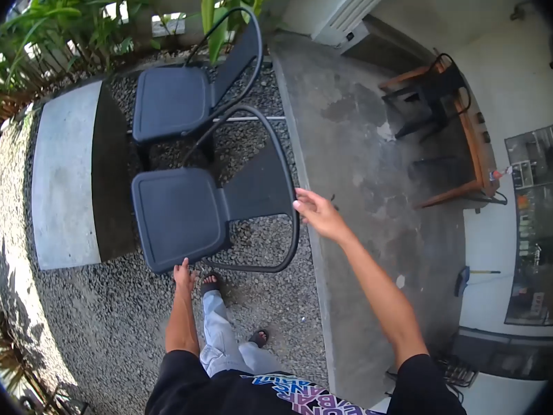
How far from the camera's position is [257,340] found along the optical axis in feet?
3.70

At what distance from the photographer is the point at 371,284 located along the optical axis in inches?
14.13

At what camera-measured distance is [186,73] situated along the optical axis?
0.81 metres

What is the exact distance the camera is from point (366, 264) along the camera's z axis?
37.0 centimetres

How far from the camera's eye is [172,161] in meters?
1.11

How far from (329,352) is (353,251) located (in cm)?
130.7

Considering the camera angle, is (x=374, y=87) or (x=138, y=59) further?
(x=374, y=87)

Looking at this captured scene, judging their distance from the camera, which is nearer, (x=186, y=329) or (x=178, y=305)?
(x=186, y=329)

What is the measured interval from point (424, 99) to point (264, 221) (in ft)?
5.55

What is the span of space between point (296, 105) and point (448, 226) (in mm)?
1874

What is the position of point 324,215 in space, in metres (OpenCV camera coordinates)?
(0.096, 0.015, 0.417)

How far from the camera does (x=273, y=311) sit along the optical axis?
1250 millimetres

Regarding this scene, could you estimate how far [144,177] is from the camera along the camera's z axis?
705 mm

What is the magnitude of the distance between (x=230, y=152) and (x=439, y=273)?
7.166ft

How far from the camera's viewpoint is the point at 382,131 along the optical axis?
146.6cm

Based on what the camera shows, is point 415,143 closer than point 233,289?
No

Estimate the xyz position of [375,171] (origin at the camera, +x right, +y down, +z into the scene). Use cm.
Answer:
(70.1, -25.2, 138.0)

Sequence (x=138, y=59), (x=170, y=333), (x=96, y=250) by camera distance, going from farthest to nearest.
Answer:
(x=138, y=59), (x=96, y=250), (x=170, y=333)

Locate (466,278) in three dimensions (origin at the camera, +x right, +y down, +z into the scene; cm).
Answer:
(236.8, 90.5, 174.4)

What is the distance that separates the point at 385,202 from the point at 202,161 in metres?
1.26

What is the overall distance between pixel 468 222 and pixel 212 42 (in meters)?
2.73

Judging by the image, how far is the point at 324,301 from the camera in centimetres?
123.7

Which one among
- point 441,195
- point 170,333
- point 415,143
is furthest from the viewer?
point 415,143
